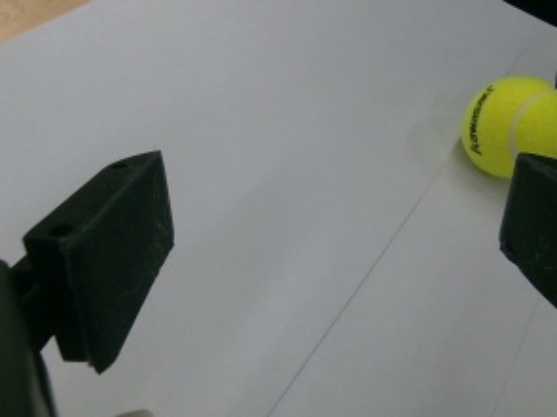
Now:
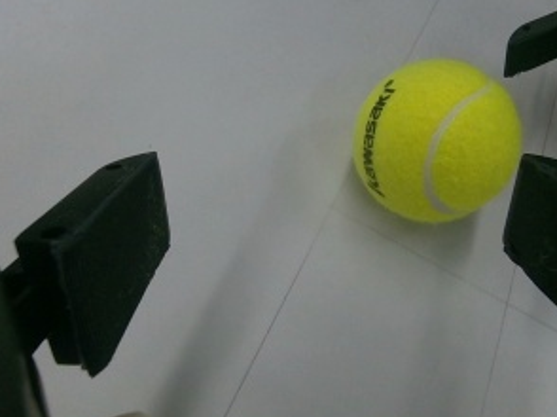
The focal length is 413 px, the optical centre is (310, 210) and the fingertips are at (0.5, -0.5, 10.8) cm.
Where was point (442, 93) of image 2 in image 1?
[523, 89]
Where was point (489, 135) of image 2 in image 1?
[552, 115]
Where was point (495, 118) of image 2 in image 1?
[556, 106]
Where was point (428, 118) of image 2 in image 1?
[514, 102]
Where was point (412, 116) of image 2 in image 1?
[503, 101]
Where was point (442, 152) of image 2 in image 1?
[522, 122]
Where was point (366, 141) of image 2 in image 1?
[473, 119]
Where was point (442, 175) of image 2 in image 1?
[520, 136]
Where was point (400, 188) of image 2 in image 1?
[493, 146]
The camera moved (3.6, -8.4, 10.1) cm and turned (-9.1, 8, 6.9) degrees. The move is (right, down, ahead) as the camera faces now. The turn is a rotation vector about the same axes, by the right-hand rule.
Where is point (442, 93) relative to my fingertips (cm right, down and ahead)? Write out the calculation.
In image 1: (523, 89)
Lens distortion: small
Without the rotation = (523, 89) rotated by (9.1, -8, -6.9) degrees = (446, 1)
Shift in y = 1 − 93 = -92 px
Pixels from centre = 1 − 210 = -209 px
Depth = (focal length × move down − pixels from centre × move ahead) ÷ shift = (413 × (-8.4) − (-209) × 10.1) ÷ (-92) = (-3469.2 − (-2110.9)) ÷ (-92) = -1358.3 ÷ (-92) = 14.8 cm
Right of the camera = (x − centre x) × depth ÷ focal length = (442 − 310) × 14.8 ÷ 413 = 4.7 cm
Down from the camera = (y − centre y) × depth ÷ focal length = (93 − 210) × 14.8 ÷ 413 = -4.2 cm
Offset = (right, down, depth) − fingertips = (4.7, -4.2, 14.8) − (0.5, -0.5, 10.8) = (4.2, -3.7, 4.0) cm
Between the fingers? no
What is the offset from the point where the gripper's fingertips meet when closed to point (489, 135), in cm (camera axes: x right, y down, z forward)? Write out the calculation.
In image 1: (552, 115)
Lens distortion: small
Without the rotation = (552, 115) rotated by (9.1, -8, -6.9) degrees = (474, 27)
Shift in y = 27 − 135 = -108 px
Pixels from centre = 27 − 210 = -183 px
Depth = (focal length × move down − pixels from centre × move ahead) ÷ shift = (413 × (-8.4) − (-183) × 10.1) ÷ (-108) = (-3469.2 − (-1848.3)) ÷ (-108) = -1620.9 ÷ (-108) = 15.0 cm
Right of the camera = (x − centre x) × depth ÷ focal length = (489 − 310) × 15.0 ÷ 413 = 6.5 cm
Down from the camera = (y − centre y) × depth ÷ focal length = (135 − 210) × 15.0 ÷ 413 = -2.7 cm
Offset = (right, down, depth) − fingertips = (6.5, -2.7, 15.0) − (0.5, -0.5, 10.8) = (6.0, -2.2, 4.2) cm
Between the fingers? no
